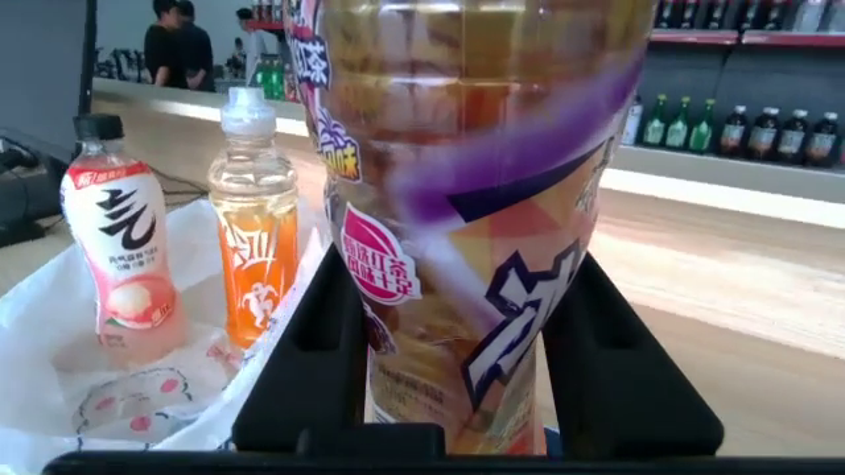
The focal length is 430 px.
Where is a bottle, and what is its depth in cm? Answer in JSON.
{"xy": [112, 197], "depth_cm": 32.8}
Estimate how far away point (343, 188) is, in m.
0.070
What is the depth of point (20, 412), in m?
0.291
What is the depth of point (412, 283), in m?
0.075
